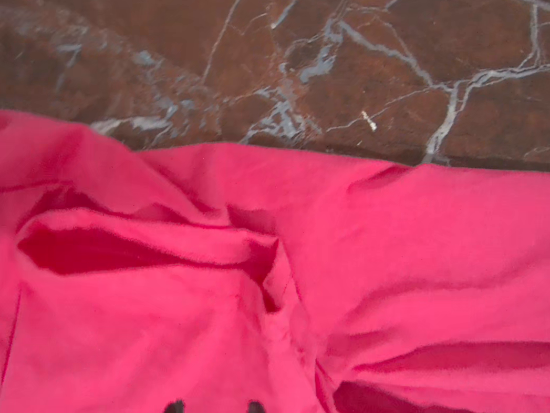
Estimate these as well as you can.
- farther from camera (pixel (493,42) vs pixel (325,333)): pixel (493,42)
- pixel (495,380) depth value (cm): 21.5
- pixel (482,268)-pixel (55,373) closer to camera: pixel (55,373)
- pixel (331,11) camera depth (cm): 20.8
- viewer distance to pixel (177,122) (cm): 18.9
